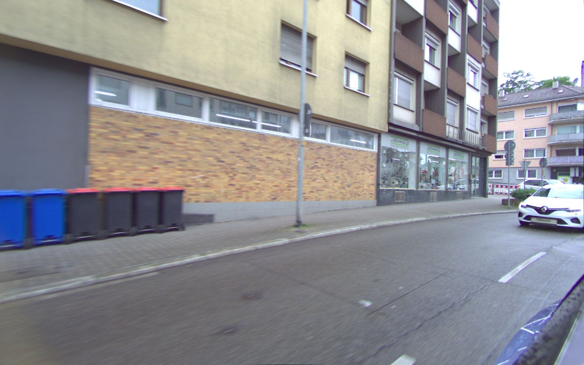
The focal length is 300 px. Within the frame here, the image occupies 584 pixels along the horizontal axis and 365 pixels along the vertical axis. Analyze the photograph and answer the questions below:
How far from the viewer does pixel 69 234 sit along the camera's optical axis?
20.0 feet

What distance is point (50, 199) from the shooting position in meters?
5.82

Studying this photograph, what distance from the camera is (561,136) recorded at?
38637 millimetres

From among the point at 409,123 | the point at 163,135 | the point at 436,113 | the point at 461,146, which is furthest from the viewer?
the point at 461,146

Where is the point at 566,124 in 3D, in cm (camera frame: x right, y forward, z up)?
(3630, 3935, 687)

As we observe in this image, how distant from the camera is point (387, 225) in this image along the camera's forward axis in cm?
926

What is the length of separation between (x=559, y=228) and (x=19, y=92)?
1446 centimetres

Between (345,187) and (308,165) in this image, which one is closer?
(308,165)

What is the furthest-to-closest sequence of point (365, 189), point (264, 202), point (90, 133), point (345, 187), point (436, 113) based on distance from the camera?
1. point (436, 113)
2. point (365, 189)
3. point (345, 187)
4. point (264, 202)
5. point (90, 133)

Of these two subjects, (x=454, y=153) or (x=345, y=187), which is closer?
(x=345, y=187)

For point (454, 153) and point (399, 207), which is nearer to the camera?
point (399, 207)

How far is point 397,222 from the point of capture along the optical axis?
9.61m

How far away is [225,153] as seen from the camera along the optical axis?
8.95 meters

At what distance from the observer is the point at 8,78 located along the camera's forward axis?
5.91 metres

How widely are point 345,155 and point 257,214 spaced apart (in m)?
4.88

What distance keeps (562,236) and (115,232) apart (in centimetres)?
1147

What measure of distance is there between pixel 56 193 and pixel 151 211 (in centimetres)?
179

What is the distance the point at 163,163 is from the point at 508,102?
51.2 metres

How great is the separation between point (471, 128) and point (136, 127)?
2044 centimetres

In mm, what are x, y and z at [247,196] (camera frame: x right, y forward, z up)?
(-1268, 9461, -519)

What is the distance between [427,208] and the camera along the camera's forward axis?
45.0 feet

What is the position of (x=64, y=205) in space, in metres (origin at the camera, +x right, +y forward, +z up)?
(-4.45, 6.00, -0.51)

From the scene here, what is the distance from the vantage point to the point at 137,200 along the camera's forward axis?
690 cm
